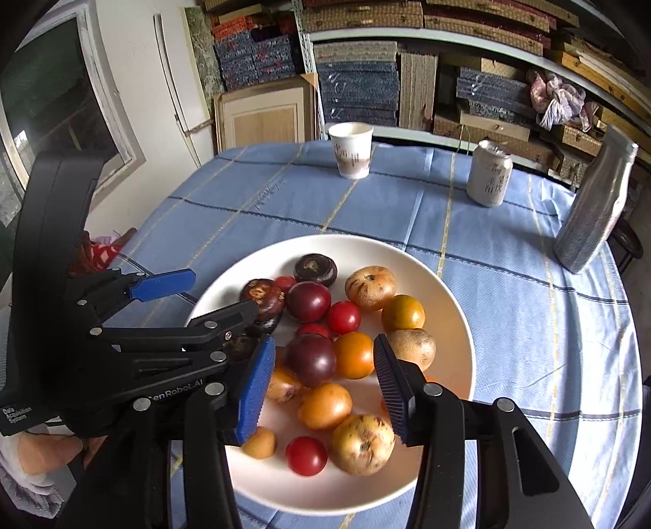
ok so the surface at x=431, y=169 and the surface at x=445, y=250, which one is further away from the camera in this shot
the surface at x=431, y=169
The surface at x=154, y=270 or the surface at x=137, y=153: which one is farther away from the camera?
the surface at x=137, y=153
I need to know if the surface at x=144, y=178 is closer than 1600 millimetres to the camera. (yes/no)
yes
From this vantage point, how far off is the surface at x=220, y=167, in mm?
approximately 530 millimetres
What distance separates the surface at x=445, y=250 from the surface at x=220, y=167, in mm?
approximately 504 millimetres
